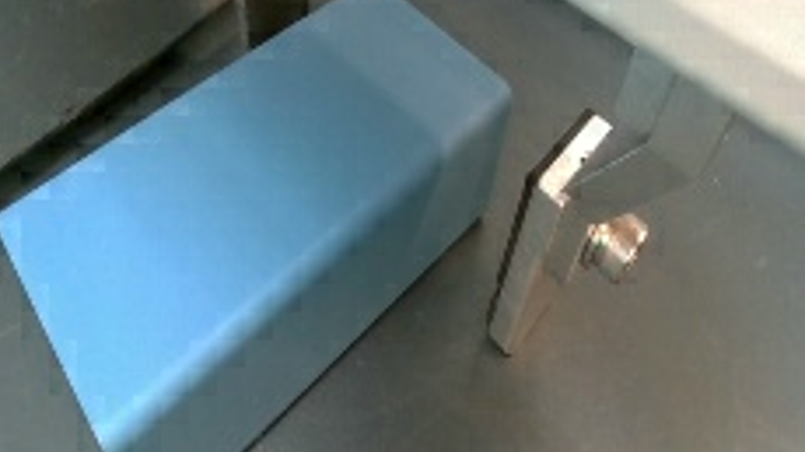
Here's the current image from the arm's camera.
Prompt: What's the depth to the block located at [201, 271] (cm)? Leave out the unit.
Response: 9.9

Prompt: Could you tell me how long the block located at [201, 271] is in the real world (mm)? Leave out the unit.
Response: 99

